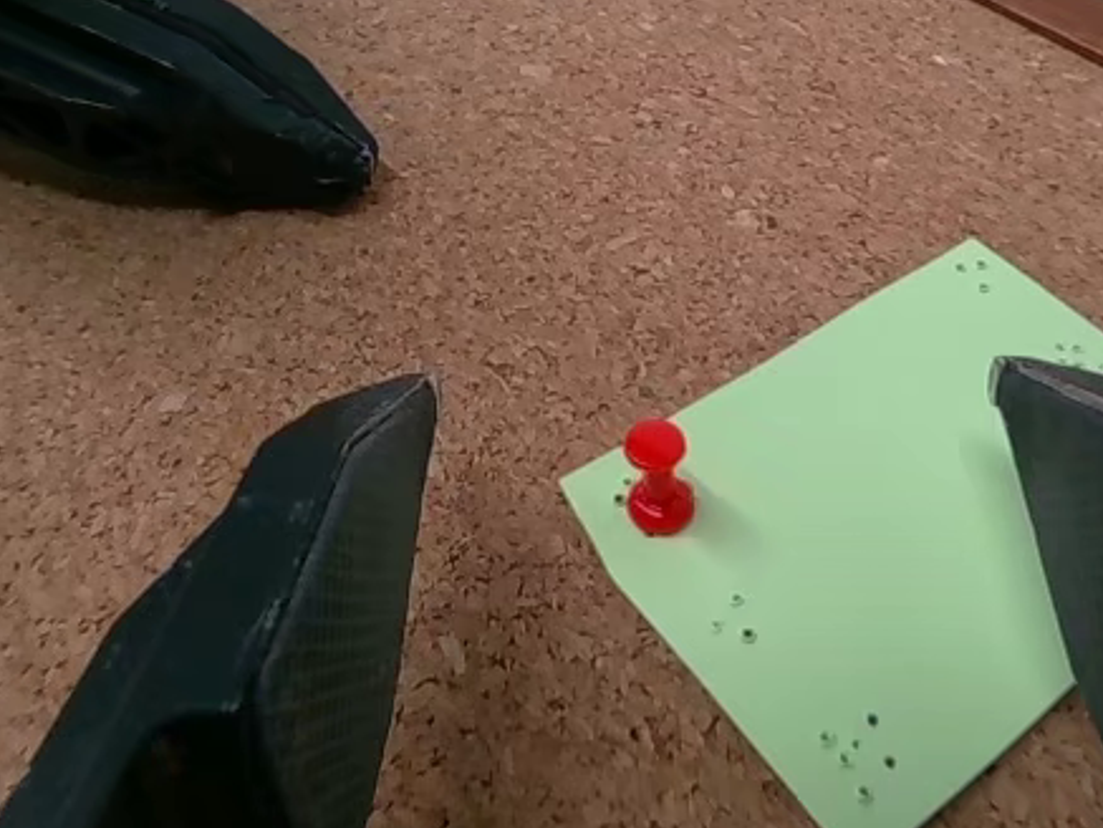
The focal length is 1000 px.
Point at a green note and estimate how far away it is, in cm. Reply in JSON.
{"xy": [917, 498], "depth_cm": 11.9}
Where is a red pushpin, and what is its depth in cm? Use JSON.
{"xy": [657, 478], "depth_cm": 11.2}
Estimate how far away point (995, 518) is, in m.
0.117
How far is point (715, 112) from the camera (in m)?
0.173
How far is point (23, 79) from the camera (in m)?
0.141
